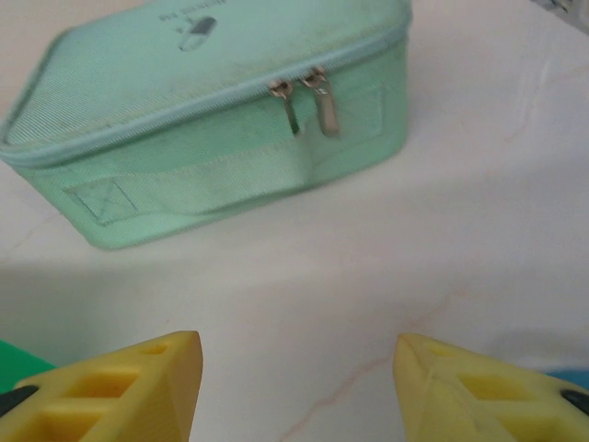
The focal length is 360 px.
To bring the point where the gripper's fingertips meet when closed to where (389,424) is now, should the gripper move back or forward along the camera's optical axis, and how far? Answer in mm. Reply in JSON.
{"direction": "forward", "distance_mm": 52}

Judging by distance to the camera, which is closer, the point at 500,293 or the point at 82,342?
the point at 500,293

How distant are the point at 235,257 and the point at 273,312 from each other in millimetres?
48

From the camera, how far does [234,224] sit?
0.242m

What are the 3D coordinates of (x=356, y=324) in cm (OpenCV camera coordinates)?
(3.1, 5.1, 17.7)

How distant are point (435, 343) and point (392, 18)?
6.59 inches

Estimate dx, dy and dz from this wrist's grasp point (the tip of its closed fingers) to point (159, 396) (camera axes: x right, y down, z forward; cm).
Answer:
(-2.7, 0.0, -2.5)

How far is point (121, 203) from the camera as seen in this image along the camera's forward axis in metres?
0.218

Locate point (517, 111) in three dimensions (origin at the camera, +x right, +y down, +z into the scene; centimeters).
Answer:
(15.7, -7.6, 25.0)

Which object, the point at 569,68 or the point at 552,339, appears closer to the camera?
the point at 552,339

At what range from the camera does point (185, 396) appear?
8.3cm

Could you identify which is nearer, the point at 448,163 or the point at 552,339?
the point at 552,339

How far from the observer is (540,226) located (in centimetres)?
18.8

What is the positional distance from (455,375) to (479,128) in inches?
8.81

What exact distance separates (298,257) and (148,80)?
13.8 cm

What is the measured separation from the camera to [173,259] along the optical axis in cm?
23.4

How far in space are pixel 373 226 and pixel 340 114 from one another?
6.8cm

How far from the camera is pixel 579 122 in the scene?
0.755 ft

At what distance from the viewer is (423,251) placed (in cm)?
19.5

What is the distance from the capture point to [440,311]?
17.1cm

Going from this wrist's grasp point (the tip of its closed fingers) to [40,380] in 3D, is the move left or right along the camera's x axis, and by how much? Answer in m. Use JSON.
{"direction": "left", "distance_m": 0.048}

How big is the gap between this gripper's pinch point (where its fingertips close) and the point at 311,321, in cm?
9.2

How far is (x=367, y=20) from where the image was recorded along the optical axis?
187 mm

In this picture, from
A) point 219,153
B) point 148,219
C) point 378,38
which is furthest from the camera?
point 148,219

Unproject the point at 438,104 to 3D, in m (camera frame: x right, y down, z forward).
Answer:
(0.112, -0.089, 0.275)

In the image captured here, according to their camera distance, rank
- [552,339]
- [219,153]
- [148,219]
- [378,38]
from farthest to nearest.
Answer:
[148,219]
[219,153]
[378,38]
[552,339]

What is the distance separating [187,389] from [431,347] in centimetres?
5.7
